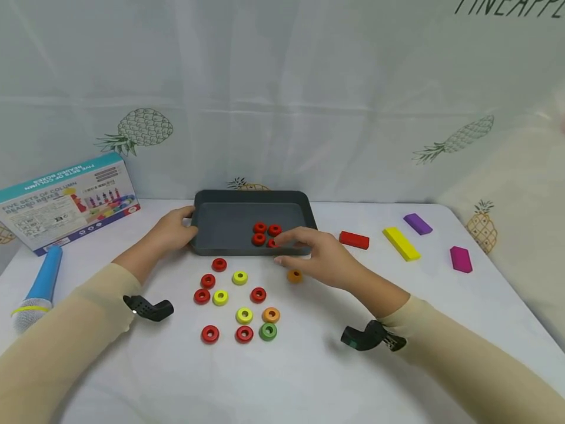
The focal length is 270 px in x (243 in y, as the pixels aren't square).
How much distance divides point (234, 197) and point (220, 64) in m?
0.342

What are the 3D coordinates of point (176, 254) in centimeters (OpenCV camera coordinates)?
(-21.5, 9.6, 52.0)

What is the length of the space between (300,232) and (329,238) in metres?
0.046

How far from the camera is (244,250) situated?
1.854ft

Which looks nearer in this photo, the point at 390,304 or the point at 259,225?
the point at 390,304

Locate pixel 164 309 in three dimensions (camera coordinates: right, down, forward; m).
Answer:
(-0.181, 0.167, 0.390)

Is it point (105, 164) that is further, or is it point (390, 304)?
point (105, 164)

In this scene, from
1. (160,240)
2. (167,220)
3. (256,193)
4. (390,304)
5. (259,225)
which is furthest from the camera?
(256,193)

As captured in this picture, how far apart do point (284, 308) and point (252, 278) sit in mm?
89

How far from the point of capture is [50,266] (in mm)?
444

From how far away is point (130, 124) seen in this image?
0.436m

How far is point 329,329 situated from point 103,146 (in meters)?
0.551

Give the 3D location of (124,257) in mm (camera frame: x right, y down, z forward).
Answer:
(-242, 78, 383)

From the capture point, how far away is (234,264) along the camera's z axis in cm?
55.2

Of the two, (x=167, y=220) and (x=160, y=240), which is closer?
(x=160, y=240)

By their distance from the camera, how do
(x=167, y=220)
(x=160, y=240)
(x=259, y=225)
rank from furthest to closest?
(x=259, y=225) → (x=167, y=220) → (x=160, y=240)

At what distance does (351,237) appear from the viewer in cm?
63.0

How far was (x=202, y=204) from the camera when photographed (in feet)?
2.093

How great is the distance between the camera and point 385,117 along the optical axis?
49.1cm

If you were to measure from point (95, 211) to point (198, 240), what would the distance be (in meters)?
0.220

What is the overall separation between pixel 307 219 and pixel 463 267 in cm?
33.6

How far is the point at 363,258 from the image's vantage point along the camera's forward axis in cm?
60.1

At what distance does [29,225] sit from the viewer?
0.416 meters
